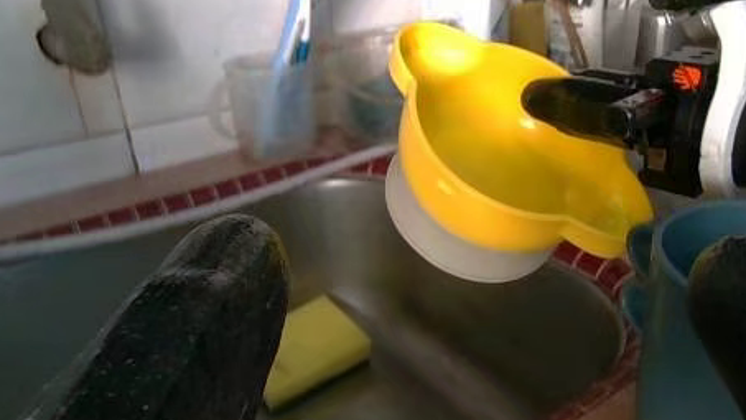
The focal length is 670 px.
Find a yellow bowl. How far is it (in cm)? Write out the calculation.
Pixel: (512, 183)
Edges: (402, 116), (644, 193)
Span in pixels = sqrt((644 - 402)^2 + (193 - 116)^2) = 254 px
True span: about 11.4 cm
Distance = focal length * true span / span in pixels = 670 * 11.4 / 254 = 30.1 cm
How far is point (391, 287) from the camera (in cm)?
56.2
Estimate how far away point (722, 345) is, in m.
0.09
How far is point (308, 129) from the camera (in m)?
0.56
